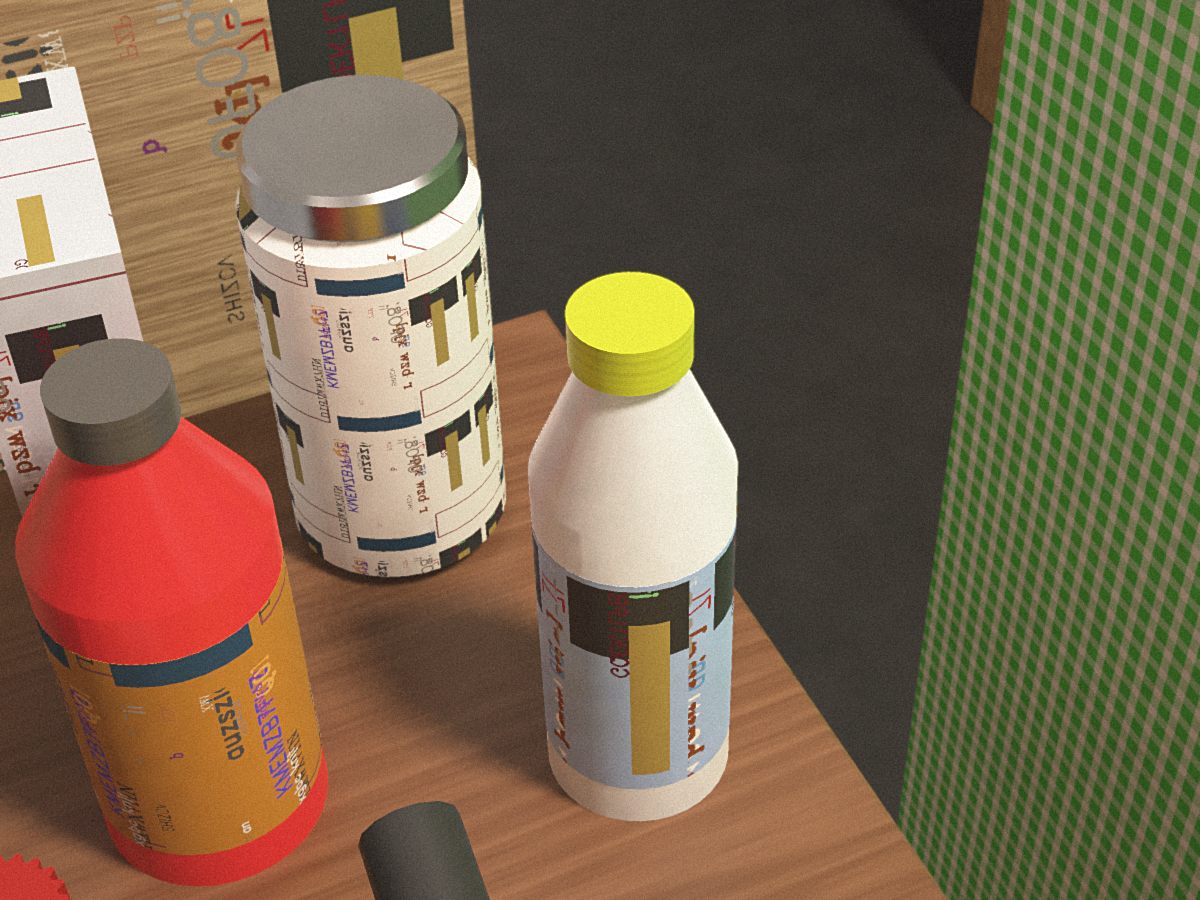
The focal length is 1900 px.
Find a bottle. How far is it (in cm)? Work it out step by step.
Location: (634, 557)
Endpoints: (533, 546), (734, 546)
Span in the image = 734 - 533 = 201 px
Physical span ~ 5.1 cm
Distance = focal length * physical span / span in the image = 1900 * 5.1 / 201 = 48.2 cm
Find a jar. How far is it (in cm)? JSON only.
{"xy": [375, 320], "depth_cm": 52.8}
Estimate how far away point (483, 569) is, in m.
0.608
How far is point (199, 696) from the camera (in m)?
0.471
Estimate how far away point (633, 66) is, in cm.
212.5
